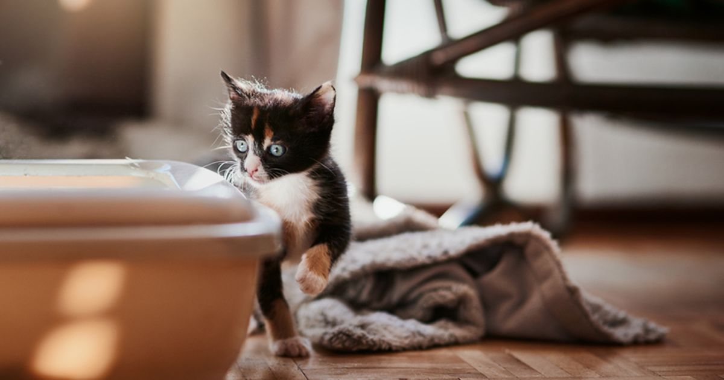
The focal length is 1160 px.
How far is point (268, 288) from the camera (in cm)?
75.4
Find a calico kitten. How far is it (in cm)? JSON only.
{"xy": [290, 189], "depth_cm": 75.1}
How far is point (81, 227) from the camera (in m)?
0.55
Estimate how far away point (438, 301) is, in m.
0.80
